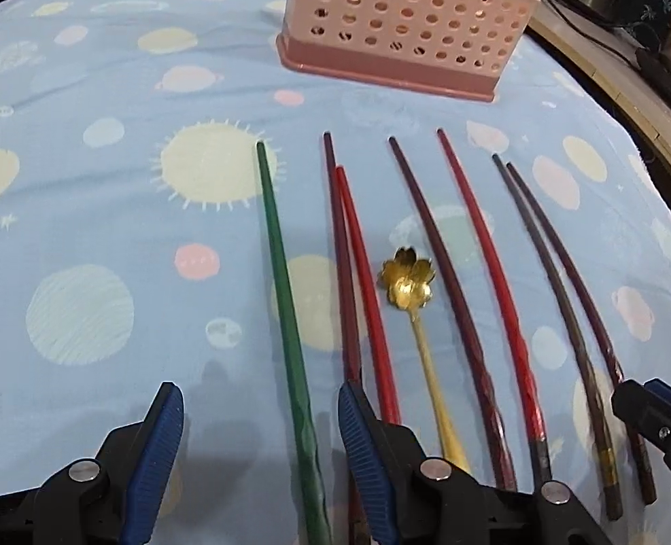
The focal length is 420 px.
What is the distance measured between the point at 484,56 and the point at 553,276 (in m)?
0.18

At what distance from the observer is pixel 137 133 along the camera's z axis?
21.0 centimetres

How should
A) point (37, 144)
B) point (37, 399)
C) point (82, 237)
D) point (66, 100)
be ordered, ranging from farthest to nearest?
point (66, 100)
point (37, 144)
point (82, 237)
point (37, 399)

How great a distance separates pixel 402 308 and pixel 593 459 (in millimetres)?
135

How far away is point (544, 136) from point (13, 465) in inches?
16.47

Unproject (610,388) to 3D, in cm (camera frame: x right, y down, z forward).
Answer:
(16.5, 6.4, 20.0)

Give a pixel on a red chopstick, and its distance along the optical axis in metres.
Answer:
[368, 284], 0.190 metres

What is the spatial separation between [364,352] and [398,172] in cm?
11.6

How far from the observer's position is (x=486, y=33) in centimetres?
27.1

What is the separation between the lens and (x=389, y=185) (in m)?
0.23

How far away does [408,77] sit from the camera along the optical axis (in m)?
0.29

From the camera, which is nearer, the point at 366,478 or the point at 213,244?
the point at 366,478

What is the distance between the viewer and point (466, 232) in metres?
0.23

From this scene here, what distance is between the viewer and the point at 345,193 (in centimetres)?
21.8

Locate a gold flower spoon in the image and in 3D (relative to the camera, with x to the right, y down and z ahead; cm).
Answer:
(406, 274), at (3.3, 0.1, 19.0)

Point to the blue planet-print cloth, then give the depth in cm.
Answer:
(53,179), 18.0 cm

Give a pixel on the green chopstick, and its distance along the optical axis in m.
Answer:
[289, 329], 0.169 m

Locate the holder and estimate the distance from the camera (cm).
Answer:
(401, 9), 24.6 cm

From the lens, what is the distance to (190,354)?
0.507 feet

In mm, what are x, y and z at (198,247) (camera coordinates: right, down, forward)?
(-61, -11, 181)

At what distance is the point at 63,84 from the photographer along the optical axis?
0.22 meters

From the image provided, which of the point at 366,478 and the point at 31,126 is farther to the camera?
the point at 31,126
